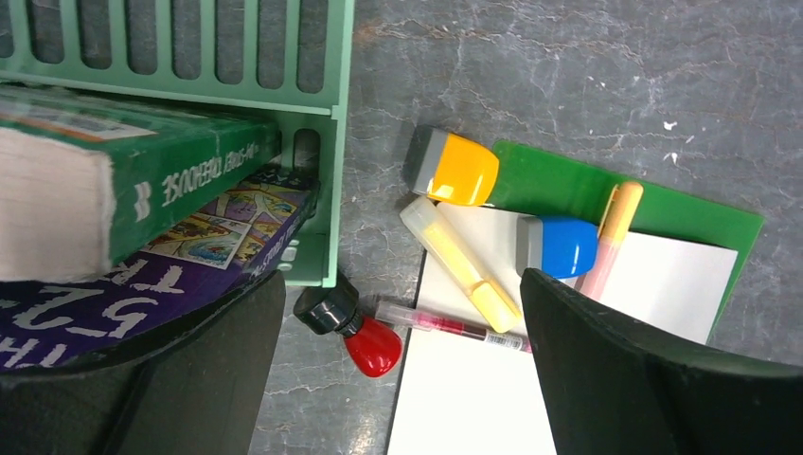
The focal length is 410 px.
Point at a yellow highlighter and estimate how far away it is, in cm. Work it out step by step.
Location: (425, 220)
Opposite edges: (411, 204), (513, 326)
Size in the image = sqrt((513 - 411)**2 + (326 - 204)**2) = 159 px
Physical size ~ 11.5 cm
Distance from the camera = focal length * physical size / size in the image = 410 * 11.5 / 159 = 29.7 cm
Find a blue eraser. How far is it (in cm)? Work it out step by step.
Location: (556, 239)
Opposite edges: (516, 247), (597, 247)
Size in the image = 597 - 516 = 81 px
Physical size ~ 5.4 cm
Distance from the camera = focal length * physical size / size in the image = 410 * 5.4 / 81 = 27.3 cm
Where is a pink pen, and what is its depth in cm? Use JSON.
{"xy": [397, 315], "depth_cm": 29.5}
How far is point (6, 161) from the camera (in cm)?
8.9
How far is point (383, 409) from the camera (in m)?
0.325
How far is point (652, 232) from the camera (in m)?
0.322
